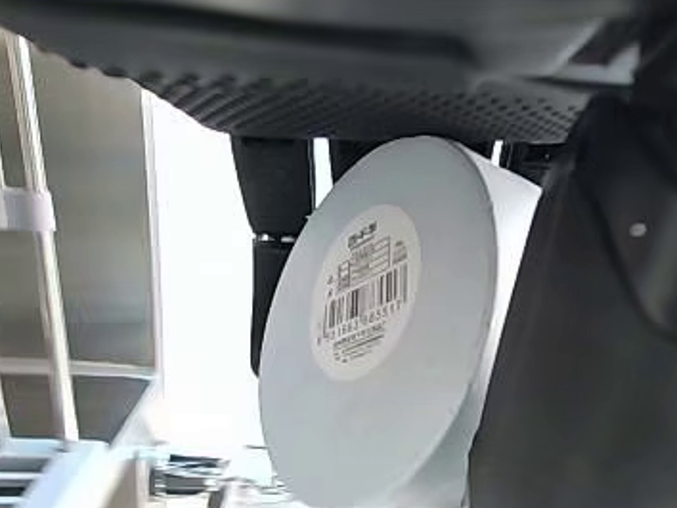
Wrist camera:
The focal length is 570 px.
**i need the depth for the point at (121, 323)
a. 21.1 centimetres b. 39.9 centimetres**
b

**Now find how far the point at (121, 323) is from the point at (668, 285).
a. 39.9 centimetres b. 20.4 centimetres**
a

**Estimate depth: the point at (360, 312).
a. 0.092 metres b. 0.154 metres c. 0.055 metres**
a

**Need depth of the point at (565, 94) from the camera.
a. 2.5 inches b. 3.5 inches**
a

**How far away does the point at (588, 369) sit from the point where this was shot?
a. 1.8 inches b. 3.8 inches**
a

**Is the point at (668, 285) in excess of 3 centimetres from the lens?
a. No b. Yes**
b

